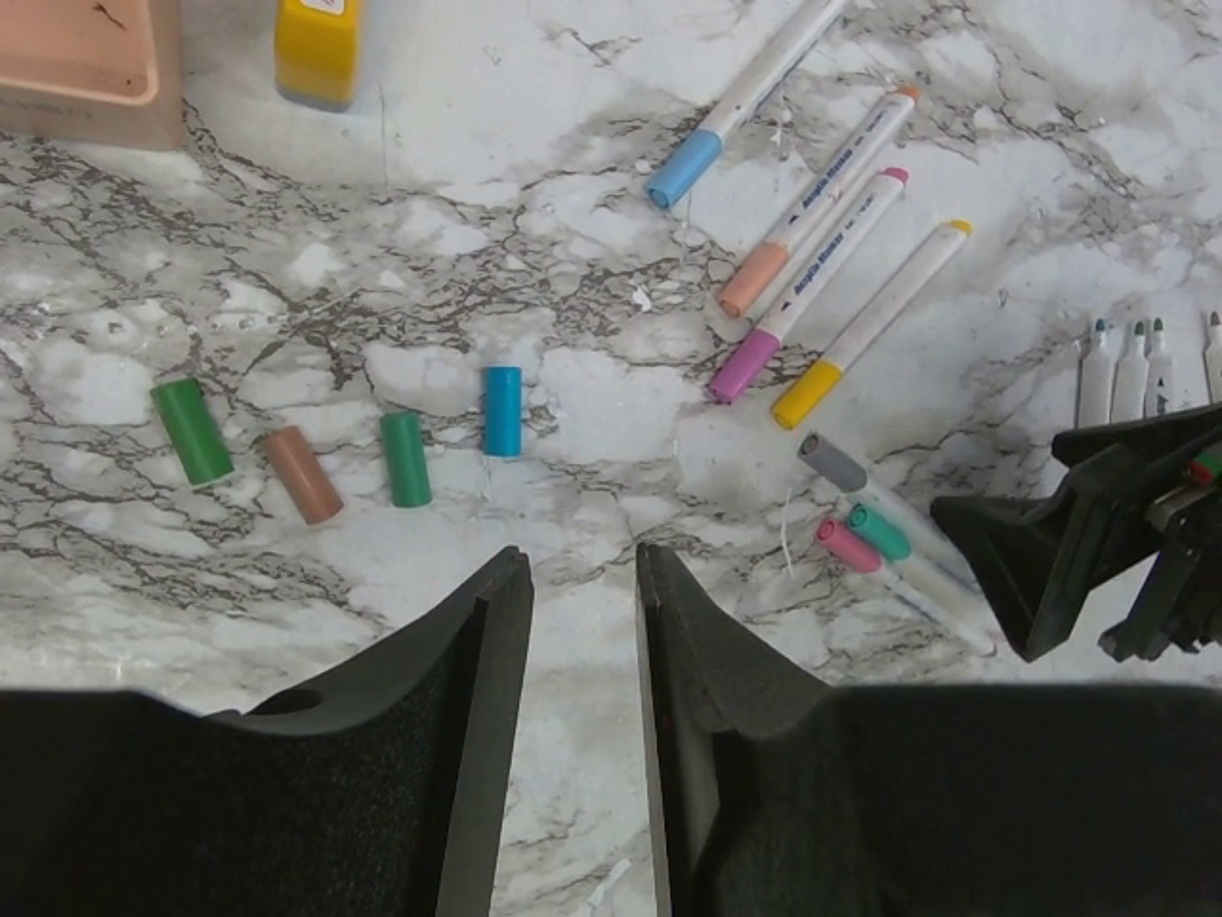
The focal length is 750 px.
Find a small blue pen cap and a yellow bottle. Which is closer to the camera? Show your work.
Small blue pen cap: pixel (697, 151), depth ≈ 26.6 cm
Yellow bottle: pixel (316, 29), depth ≈ 18.3 cm
Comparison: 18.3 < 26.6
Closer to the camera: yellow bottle
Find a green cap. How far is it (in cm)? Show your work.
Position in the image: (193, 430)
Endpoints: (171, 382), (214, 480)
Span in the image = √((214 − 171)² + (480 − 382)²) = 107 px
Actual span ≈ 3.0 cm
Depth = focal length × actual span ÷ span in the image = 750 × 3.0 ÷ 107 = 21.0 cm
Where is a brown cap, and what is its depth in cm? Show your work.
Position in the image: (294, 463)
Endpoints: (277, 432), (327, 518)
Span in the image = √((327 − 277)² + (518 − 432)²) = 99 px
Actual span ≈ 3.0 cm
Depth = focal length × actual span ÷ span in the image = 750 × 3.0 ÷ 99 = 22.7 cm
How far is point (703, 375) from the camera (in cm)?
29.0
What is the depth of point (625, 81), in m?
0.263
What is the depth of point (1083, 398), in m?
0.373
